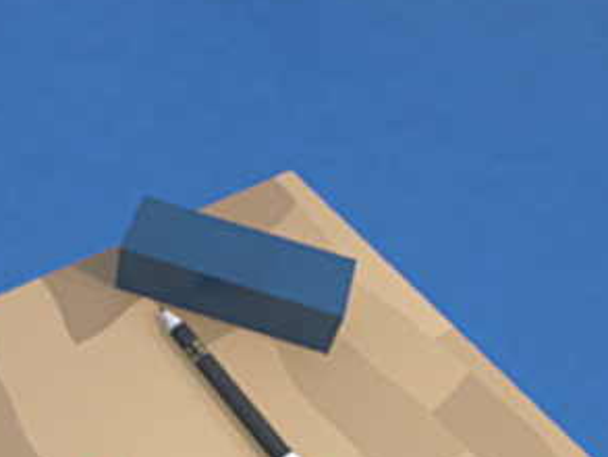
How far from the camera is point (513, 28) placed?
264.4cm

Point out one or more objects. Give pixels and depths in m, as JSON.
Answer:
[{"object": "marker", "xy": [237, 399], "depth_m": 0.534}, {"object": "block", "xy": [235, 275], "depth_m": 0.565}]

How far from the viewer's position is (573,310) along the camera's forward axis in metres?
1.92

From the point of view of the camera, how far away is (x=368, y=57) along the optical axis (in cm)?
239.5

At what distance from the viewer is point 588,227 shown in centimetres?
211.6

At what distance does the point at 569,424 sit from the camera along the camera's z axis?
5.607ft

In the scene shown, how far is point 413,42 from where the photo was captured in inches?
97.92

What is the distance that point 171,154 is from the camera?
196.9cm
